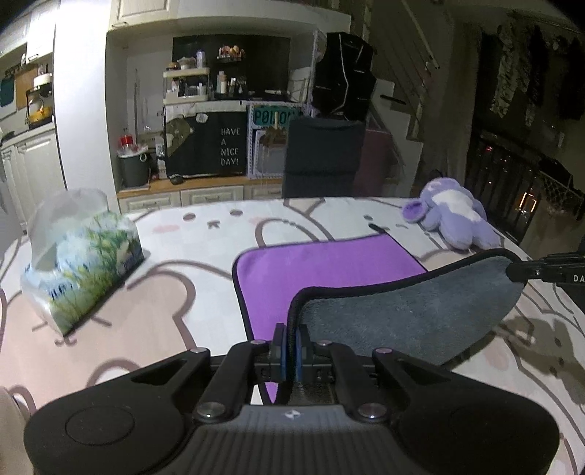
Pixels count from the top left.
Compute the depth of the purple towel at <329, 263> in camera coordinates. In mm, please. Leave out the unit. 391
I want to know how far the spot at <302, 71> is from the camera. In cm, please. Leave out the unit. 167.6
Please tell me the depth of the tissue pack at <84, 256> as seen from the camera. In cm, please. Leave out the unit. 25.2
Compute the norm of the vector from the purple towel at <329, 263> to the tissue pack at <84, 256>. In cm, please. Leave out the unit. 32.7
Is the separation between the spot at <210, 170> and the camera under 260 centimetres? yep
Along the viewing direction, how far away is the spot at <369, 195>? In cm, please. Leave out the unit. 208.9
